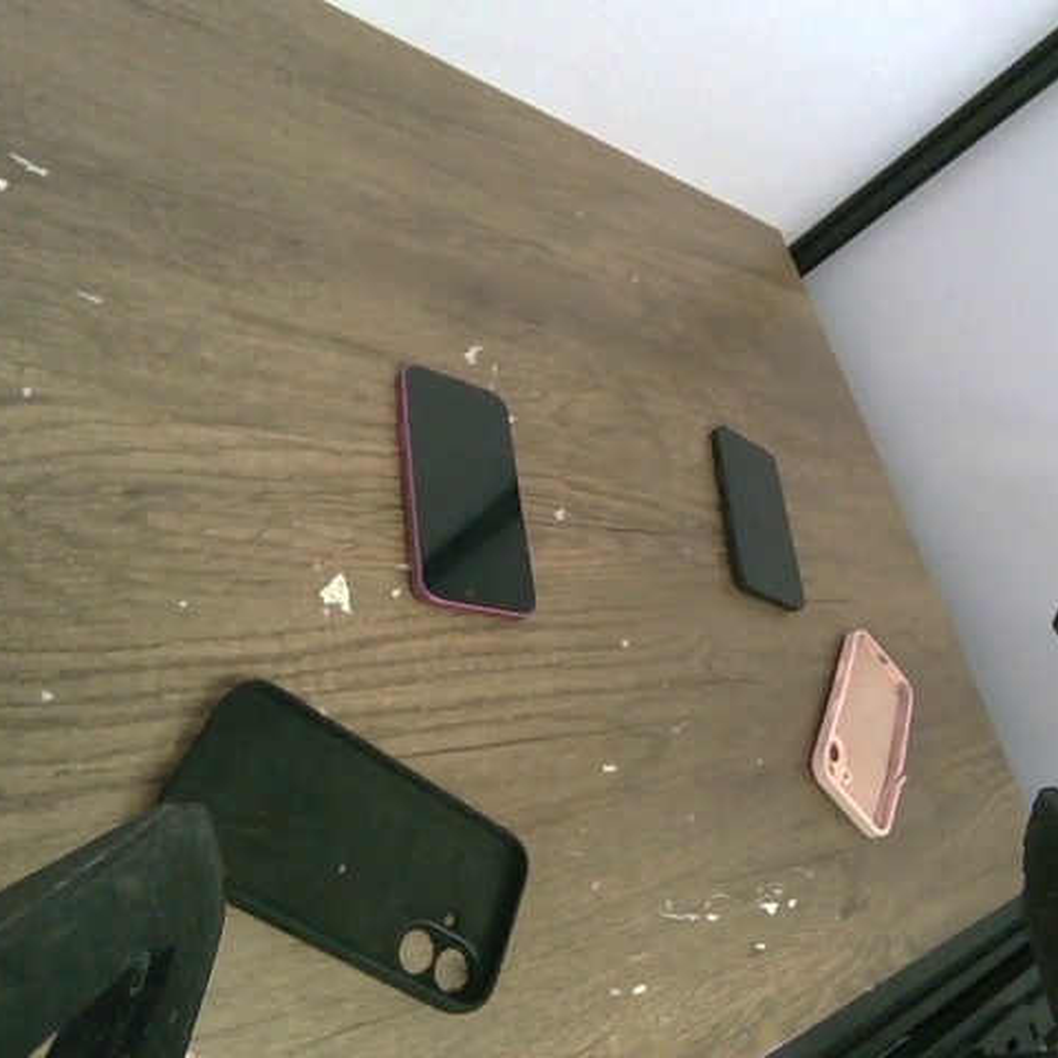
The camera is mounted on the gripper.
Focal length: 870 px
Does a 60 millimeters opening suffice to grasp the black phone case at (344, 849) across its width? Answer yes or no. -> no
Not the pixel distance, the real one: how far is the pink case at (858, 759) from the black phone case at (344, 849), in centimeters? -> They're about 38.7 centimeters apart.
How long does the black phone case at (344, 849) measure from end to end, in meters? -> About 0.153 meters, I think.
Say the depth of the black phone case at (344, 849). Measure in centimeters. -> 33.9 centimeters from the camera.
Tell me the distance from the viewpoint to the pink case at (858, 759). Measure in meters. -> Close to 0.606 meters.
